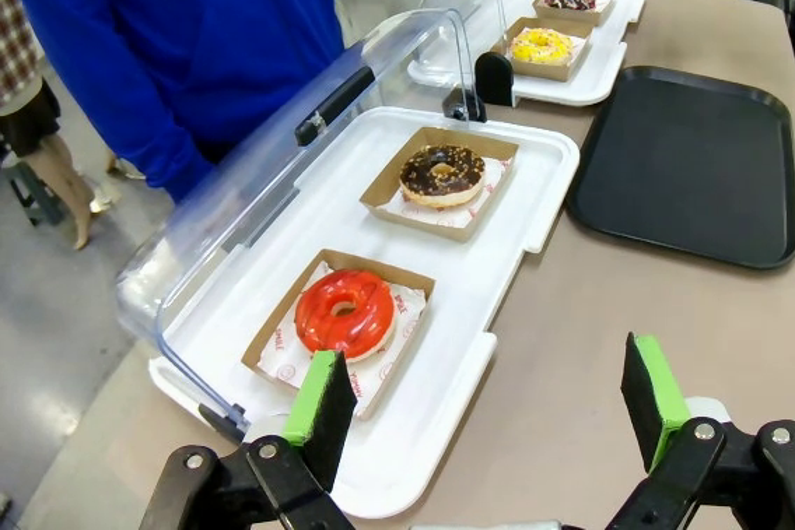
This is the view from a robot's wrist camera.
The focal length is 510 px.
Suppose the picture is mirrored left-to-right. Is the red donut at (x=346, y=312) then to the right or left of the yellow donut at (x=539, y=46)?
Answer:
Right
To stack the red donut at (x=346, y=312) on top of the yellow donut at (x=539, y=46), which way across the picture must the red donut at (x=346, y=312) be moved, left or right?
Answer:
Right
